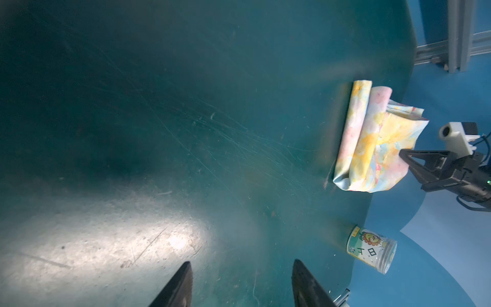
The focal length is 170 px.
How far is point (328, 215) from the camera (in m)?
0.344
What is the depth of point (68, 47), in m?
0.091
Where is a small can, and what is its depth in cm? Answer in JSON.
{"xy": [369, 246], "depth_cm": 42.6}
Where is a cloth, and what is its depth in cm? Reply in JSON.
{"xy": [364, 174], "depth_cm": 30.1}
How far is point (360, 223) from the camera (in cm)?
50.1
